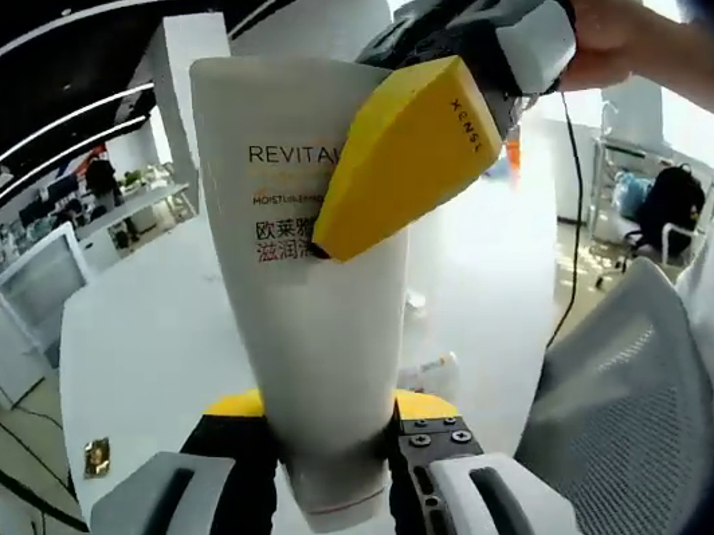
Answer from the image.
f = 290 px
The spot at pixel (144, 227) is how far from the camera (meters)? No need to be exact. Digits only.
3.37
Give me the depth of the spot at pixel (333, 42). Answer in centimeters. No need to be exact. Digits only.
218
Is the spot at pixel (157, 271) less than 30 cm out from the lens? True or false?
False
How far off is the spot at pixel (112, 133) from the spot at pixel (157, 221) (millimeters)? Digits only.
2394
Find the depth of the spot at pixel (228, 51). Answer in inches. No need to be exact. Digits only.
83
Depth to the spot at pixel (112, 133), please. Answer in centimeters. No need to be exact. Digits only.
340
